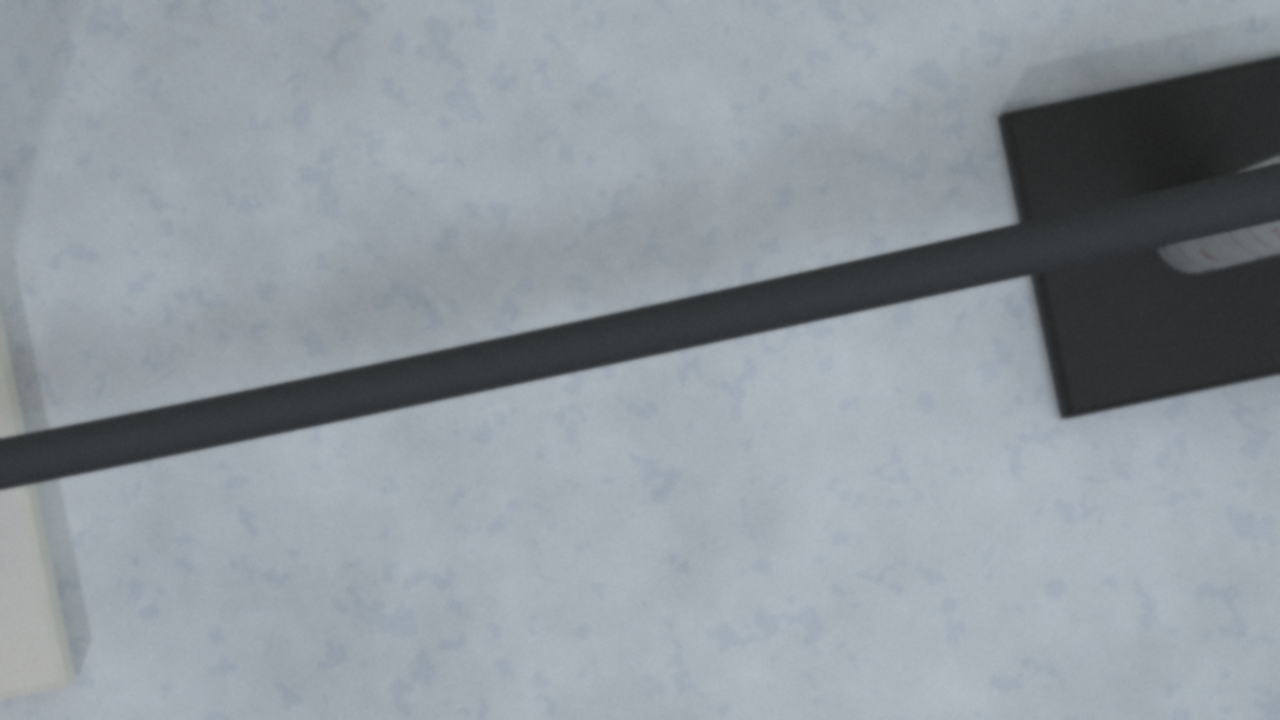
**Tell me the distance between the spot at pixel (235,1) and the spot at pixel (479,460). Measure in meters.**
0.151 m

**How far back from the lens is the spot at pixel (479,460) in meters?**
0.729 m

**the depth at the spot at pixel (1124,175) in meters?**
0.715 m

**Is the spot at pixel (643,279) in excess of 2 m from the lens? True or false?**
false

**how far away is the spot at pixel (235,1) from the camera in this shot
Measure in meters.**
0.732 m

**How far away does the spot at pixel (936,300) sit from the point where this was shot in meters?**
0.730 m

